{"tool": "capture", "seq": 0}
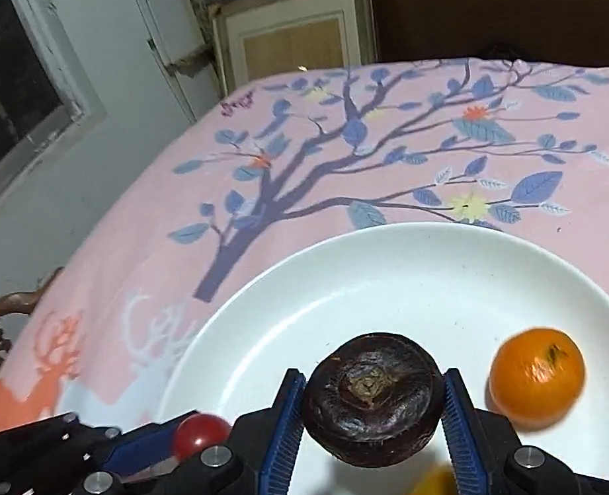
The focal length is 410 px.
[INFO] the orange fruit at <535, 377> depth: 144 millimetres.
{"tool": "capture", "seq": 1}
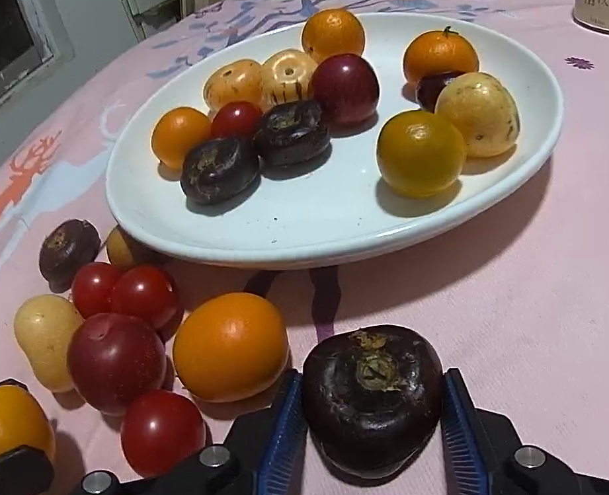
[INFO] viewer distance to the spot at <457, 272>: 152 millimetres.
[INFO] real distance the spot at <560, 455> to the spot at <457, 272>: 81 millimetres.
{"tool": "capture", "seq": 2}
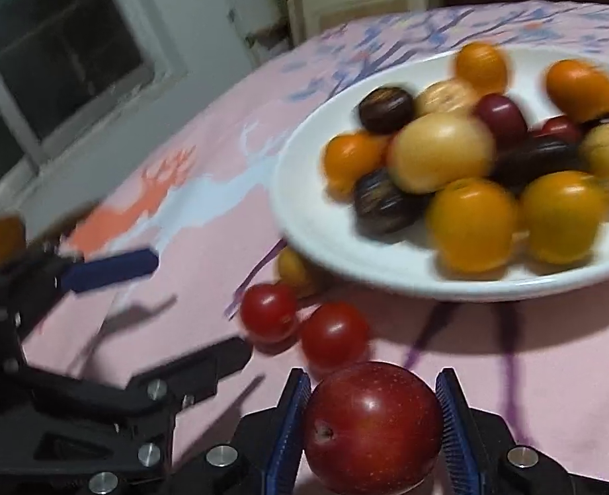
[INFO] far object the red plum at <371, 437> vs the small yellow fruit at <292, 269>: The small yellow fruit.
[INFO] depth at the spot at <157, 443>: 112 millimetres.
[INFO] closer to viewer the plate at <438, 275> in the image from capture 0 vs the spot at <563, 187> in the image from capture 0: The plate at <438, 275> in the image from capture 0.
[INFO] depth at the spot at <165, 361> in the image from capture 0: 284 millimetres.
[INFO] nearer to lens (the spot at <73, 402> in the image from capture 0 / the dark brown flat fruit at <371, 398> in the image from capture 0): The dark brown flat fruit at <371, 398> in the image from capture 0.
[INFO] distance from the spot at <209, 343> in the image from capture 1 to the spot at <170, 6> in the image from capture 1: 1755 millimetres.
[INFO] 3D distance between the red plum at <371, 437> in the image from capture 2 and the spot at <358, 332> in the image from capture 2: 69 millimetres.
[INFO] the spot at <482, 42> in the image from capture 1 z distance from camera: 231 millimetres.
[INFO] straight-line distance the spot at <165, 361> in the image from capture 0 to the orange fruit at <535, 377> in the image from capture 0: 247 millimetres.
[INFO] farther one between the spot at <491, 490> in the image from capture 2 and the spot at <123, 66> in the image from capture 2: The spot at <123, 66> in the image from capture 2.
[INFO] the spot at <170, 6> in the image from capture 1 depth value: 1425 millimetres.
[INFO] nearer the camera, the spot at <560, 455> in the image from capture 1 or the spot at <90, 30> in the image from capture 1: The spot at <560, 455> in the image from capture 1.
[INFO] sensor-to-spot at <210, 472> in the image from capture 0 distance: 72 millimetres.
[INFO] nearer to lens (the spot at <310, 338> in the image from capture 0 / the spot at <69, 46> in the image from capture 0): The spot at <310, 338> in the image from capture 0.
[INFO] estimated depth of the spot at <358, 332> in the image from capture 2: 158 millimetres.
